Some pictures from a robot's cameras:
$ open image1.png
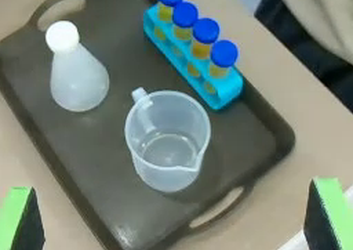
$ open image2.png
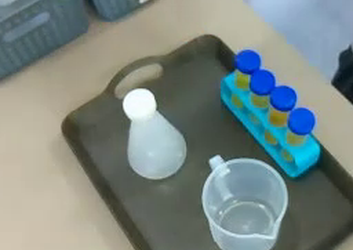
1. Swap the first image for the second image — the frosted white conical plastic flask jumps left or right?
Right
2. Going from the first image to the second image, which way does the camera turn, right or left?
Left
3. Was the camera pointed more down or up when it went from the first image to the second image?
Up
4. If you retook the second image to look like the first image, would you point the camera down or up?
Down
